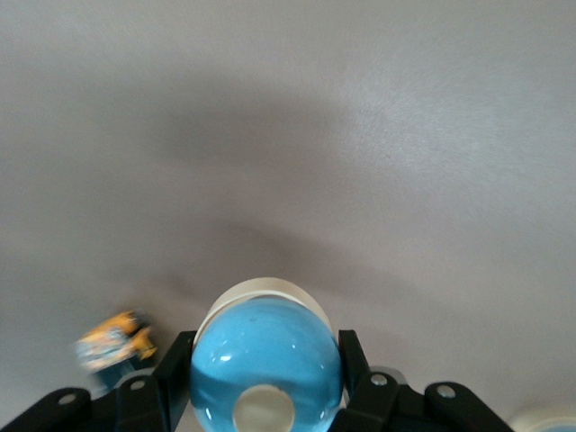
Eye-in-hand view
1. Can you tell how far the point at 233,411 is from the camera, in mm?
111 mm.
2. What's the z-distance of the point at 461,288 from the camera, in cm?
21.5 cm.
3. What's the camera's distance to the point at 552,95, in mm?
182 mm.
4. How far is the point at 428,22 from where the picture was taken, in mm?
179 mm.
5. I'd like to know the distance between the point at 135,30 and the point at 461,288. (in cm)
24.6 cm.
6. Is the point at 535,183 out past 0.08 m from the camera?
Yes.
